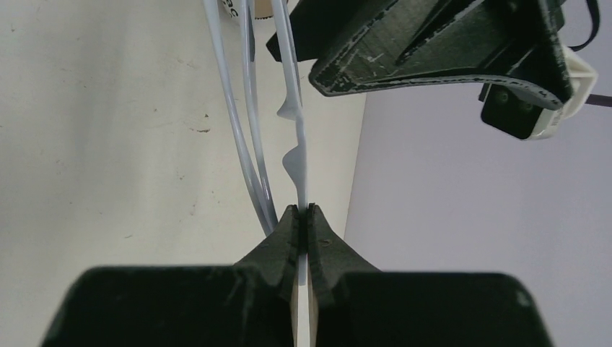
[request] So how far is the surface at (338, 24) from the surface at (504, 228)?
[A] 56.7 centimetres [B] 35.2 centimetres
[reply] A
[request] Which of these is closer to the viewer: the surface at (504, 228) or the surface at (8, 196)?
[A] the surface at (504, 228) [B] the surface at (8, 196)
[reply] B
[request] how far apart the surface at (397, 44) and the surface at (509, 263)
[A] 60.3 centimetres [B] 91.7 centimetres
[reply] A
